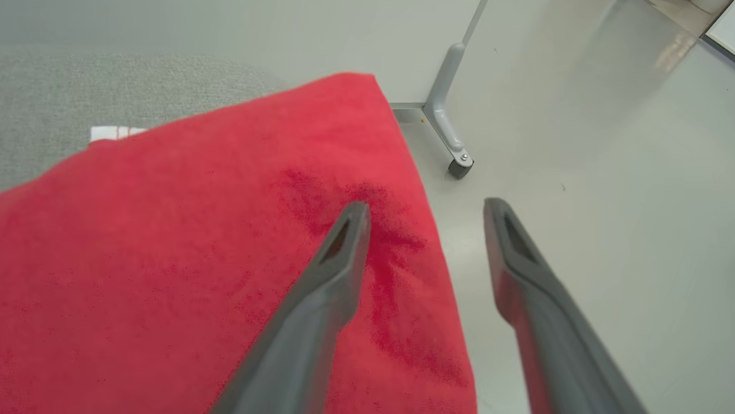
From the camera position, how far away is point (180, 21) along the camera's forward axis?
0.60 m

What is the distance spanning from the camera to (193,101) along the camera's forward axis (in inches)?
11.85

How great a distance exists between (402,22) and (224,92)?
0.55m

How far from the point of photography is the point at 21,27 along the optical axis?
535 millimetres

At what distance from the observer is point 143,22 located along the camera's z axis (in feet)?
1.92

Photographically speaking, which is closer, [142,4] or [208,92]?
[208,92]

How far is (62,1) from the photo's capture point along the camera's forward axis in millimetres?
527

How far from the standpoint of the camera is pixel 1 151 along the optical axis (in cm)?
22.8

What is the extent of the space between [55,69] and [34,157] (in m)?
0.09

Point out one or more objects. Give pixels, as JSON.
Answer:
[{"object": "red garment", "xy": [190, 253]}, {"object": "caster", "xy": [459, 170]}]

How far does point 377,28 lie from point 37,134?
0.63 m

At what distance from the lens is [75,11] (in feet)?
1.78

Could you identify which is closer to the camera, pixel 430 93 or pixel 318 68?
pixel 318 68

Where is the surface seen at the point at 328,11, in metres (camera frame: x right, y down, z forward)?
(-0.071, -0.352, 0.678)

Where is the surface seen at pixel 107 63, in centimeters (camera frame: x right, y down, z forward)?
(-20.0, -11.0, 30.5)

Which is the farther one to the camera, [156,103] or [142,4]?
[142,4]

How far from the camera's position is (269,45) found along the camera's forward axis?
688mm

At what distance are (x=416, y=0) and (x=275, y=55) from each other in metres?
0.29
